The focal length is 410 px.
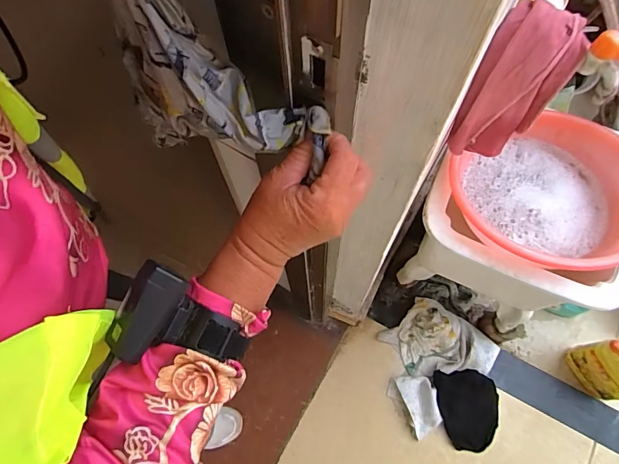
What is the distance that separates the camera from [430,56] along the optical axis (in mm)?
274

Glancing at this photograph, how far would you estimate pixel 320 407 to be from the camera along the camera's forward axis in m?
1.123

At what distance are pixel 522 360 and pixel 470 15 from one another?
3.743 feet

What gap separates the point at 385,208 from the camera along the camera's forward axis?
1.625 feet

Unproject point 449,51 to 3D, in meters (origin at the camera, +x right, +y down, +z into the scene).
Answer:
(0.089, -0.116, 0.263)

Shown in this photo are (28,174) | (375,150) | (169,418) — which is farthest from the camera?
(375,150)

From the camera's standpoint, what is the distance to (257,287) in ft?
1.066

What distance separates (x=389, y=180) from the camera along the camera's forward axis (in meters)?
0.438

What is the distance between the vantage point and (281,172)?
0.326m

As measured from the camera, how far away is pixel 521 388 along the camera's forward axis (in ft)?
3.625

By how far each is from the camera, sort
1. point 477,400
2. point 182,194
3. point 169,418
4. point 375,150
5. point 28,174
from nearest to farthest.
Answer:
1. point 28,174
2. point 169,418
3. point 375,150
4. point 477,400
5. point 182,194

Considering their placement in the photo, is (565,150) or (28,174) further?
(565,150)

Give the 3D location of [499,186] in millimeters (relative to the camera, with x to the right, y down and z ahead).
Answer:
(387, -94, 842)

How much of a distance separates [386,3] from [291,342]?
101.6 cm

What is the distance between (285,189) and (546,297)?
76.6 centimetres

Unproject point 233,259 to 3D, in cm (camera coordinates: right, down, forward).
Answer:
(-6.0, 2.1, 31.9)

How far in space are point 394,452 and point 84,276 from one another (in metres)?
1.009

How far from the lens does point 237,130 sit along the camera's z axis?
30.3cm

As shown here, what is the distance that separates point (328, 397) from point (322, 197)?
37.47 inches

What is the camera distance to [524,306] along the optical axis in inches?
36.71

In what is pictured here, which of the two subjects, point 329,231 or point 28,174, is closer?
point 28,174

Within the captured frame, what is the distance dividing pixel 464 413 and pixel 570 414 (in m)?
0.287

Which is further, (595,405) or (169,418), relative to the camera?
(595,405)
